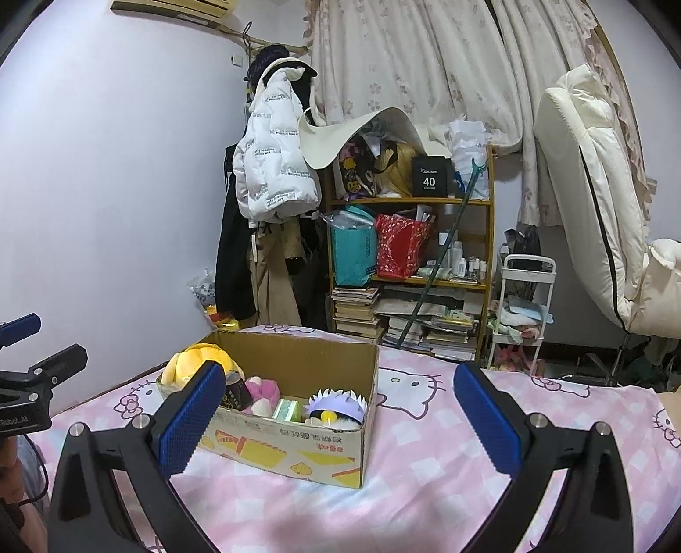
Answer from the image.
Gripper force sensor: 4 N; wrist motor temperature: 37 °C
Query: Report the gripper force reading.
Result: 4 N
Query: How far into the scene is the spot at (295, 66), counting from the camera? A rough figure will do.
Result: 99 cm
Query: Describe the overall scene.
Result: This is a cluttered bedroom with a pink Hello Kitty cover in the foreground, on which sits an open cardboard box of plush toys and small items. Behind it are hanging clothes, a wooden shelf packed with bags, bottles and stacked papers, a white cart and a cream padded chair. Patterned curtains hang at the back, and black gripper fingers with blue pads reach in from the bottom.
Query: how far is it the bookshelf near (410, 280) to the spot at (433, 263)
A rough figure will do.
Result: 18 cm
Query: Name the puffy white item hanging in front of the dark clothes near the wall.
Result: It is a white puffer jacket with dark printed marks on it.
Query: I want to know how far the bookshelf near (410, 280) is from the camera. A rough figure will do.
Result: 106 cm
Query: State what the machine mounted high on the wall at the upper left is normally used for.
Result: It is an air conditioner, normally used to cool or heat the air in a room.
